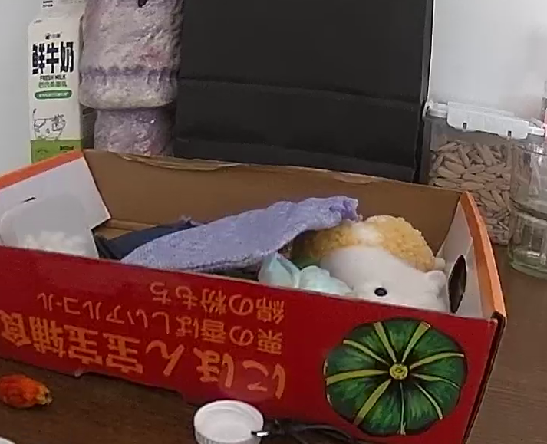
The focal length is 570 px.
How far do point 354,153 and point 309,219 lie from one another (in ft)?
0.876

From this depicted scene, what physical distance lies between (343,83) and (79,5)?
0.359 meters

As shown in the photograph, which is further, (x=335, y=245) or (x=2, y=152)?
(x=2, y=152)

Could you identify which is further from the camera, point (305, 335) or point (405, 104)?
point (405, 104)

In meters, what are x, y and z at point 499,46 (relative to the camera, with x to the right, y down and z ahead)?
(0.251, -0.205, 0.588)

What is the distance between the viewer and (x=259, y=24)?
0.560 m

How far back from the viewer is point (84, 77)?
0.630m

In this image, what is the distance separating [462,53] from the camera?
0.604 m

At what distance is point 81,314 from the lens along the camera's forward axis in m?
0.258

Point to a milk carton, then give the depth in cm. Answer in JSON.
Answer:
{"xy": [55, 80], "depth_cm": 66.6}

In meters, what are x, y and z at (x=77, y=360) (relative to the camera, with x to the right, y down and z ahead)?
(-0.099, 0.068, 0.269)

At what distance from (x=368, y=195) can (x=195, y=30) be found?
27.9 centimetres

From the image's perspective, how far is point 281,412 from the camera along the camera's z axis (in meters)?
0.247

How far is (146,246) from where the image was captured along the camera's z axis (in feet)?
1.032

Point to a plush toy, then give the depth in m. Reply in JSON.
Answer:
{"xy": [377, 264], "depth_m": 0.314}

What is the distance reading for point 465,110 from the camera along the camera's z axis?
510 mm

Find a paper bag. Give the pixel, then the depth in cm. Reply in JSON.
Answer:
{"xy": [308, 26], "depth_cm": 54.4}

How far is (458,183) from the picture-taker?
0.533m

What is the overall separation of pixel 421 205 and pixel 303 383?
0.757 feet

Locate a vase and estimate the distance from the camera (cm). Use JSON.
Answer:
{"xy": [132, 64], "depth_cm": 60.2}
